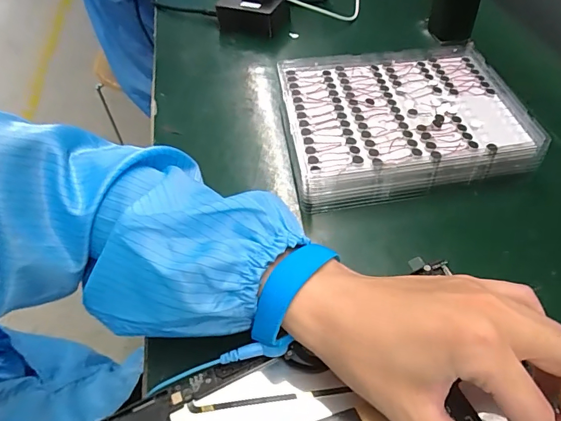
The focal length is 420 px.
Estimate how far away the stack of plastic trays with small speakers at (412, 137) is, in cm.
39.9
